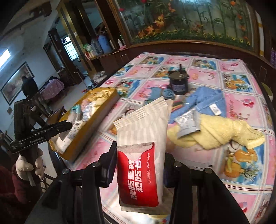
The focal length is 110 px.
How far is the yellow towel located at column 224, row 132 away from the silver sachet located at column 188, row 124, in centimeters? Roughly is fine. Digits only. 8
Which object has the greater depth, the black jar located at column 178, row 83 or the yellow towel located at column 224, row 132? black jar
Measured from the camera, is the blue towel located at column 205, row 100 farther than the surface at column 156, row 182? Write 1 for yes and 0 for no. 1
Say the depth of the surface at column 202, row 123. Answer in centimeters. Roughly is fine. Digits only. 18
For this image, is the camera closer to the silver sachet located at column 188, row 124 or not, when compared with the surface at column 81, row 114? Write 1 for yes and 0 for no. 1
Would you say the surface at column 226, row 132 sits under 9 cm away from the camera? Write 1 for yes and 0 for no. 0
